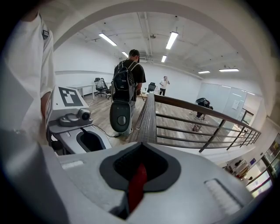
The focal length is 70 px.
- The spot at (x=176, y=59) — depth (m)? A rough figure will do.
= 4.0
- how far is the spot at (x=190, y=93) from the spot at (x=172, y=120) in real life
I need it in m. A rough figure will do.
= 4.6
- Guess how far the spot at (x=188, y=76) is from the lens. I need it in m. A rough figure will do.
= 4.6
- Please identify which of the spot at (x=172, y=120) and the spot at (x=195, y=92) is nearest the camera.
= spot at (x=172, y=120)
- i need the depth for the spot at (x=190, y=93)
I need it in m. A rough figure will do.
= 5.0
